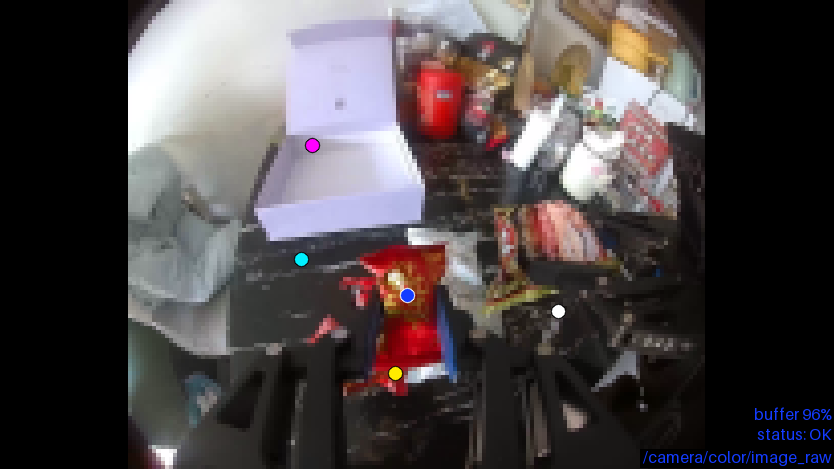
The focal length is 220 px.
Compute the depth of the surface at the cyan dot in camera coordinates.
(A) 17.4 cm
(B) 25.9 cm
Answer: B
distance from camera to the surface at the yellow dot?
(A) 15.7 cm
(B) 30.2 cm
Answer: A
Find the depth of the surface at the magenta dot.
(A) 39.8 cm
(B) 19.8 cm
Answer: A
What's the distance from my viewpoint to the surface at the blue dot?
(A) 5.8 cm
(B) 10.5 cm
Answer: B
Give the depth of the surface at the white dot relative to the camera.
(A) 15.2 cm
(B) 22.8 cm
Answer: B
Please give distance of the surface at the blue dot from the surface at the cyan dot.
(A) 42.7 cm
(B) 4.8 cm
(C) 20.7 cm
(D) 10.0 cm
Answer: C
